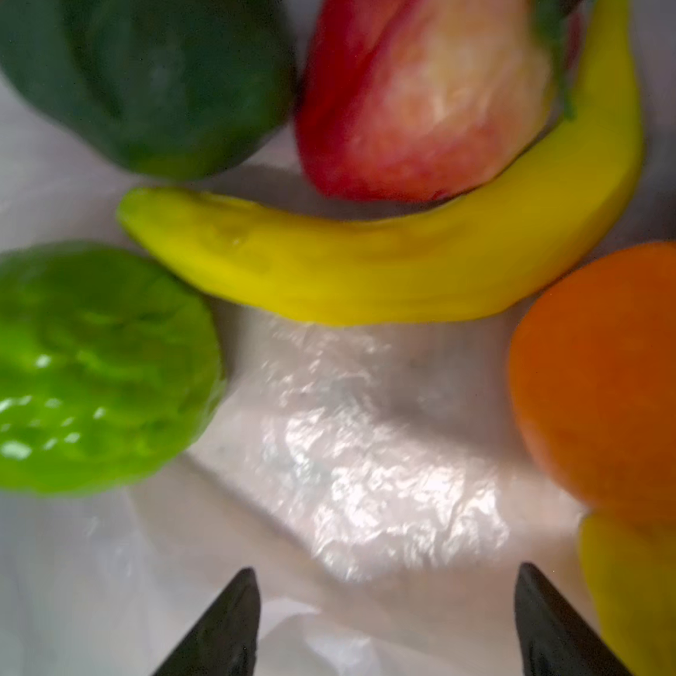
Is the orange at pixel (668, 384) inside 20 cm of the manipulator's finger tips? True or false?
True.
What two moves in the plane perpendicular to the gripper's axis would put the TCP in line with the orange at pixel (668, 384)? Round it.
6 cm right / 5 cm up.
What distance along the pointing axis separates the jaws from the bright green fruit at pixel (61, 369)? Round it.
Approx. 2 cm.
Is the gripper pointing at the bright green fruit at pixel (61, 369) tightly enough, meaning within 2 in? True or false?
False.
